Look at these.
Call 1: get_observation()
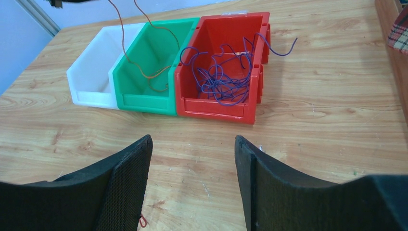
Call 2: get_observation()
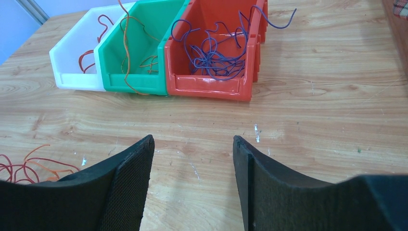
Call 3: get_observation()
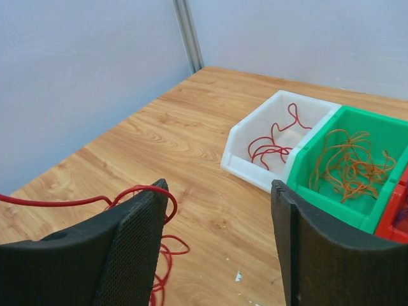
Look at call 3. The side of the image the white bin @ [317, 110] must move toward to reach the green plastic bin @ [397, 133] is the right.
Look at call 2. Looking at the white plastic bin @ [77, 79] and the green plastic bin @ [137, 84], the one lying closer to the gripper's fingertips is the green plastic bin.
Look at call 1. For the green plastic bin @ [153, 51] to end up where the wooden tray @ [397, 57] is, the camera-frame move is 37 cm right, 5 cm down and 15 cm back.
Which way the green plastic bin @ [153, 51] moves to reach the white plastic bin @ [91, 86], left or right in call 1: left.
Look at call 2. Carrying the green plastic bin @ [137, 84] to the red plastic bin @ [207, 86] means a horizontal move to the right in the frame.
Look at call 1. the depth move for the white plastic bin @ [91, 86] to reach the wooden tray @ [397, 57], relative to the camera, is closer
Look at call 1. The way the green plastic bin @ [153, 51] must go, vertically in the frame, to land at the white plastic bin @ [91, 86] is down.
